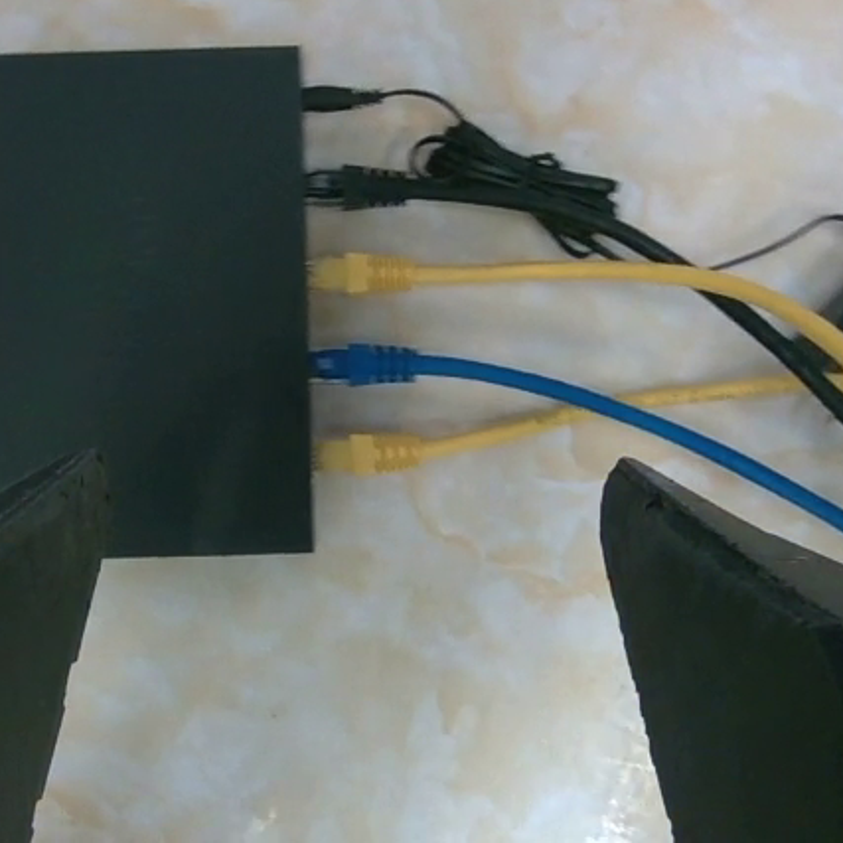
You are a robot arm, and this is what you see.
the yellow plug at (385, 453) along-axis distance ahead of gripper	7.0 cm
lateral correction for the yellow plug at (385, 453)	right 1.2 cm
